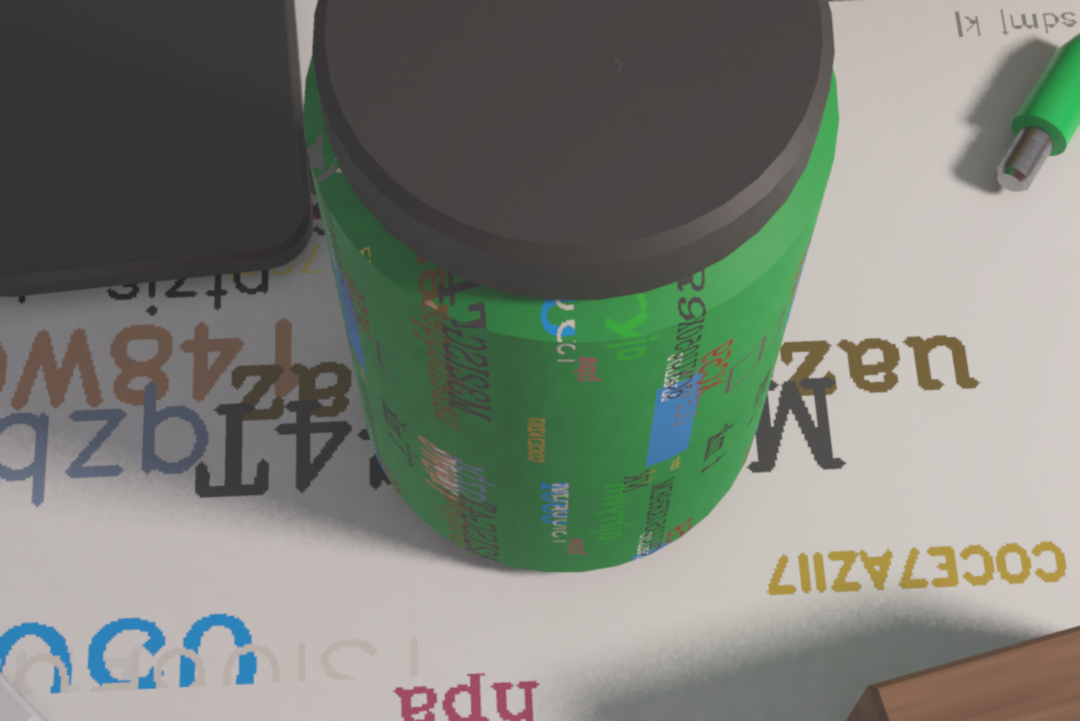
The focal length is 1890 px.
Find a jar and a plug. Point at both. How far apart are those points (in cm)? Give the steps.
Jar: pixel (568, 251), depth ≈ 25.7 cm
Plug: pixel (1044, 120), depth ≈ 40.7 cm
Difference in the image plane ≈ 11.1 cm
Depth difference = 40.7 - 25.7 = 15.0 cm
Straight-line distance = √(difference in the image plane² + depth difference²) = √(11.1² + 15.0²) = 18.7 cm
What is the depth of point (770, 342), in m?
0.316
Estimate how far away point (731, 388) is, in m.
0.315
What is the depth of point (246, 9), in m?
0.423
